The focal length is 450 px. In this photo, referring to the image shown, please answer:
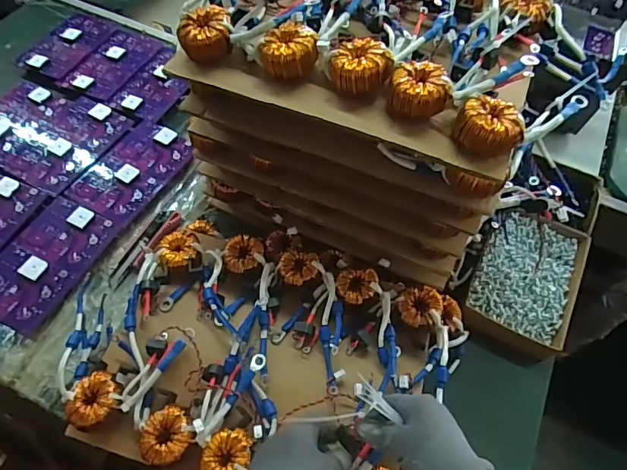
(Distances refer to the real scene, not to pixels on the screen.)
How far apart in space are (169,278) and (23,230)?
27.4cm

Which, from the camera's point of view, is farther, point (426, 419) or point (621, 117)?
point (621, 117)

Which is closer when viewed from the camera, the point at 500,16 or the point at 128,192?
the point at 500,16

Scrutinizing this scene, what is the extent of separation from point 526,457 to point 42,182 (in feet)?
2.75

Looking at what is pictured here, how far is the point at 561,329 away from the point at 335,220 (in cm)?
35.0

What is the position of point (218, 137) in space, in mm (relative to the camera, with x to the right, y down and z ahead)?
(-127, -130, 598)

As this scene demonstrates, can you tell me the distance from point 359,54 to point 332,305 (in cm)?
30.5

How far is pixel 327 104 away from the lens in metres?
0.49

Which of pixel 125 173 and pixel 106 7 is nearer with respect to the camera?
pixel 125 173

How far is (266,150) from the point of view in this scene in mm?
579

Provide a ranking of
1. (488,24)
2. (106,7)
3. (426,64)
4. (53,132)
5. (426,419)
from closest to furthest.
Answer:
(426,419)
(426,64)
(488,24)
(53,132)
(106,7)

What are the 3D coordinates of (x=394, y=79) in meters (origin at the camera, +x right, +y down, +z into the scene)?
(0.083, -0.161, 0.461)

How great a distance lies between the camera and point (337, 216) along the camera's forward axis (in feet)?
2.06

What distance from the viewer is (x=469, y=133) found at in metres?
0.44

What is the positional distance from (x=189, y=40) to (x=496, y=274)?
1.702 feet

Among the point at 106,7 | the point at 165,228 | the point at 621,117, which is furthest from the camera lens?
the point at 106,7

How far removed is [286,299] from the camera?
62.0 centimetres

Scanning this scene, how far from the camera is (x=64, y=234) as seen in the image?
2.259ft

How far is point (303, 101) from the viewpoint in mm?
495

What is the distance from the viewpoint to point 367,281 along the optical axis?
0.60 meters

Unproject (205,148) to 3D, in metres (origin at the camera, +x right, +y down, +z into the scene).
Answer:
(-0.149, -0.120, 0.617)

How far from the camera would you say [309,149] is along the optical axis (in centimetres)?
53.6

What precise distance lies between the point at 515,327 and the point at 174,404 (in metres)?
0.46
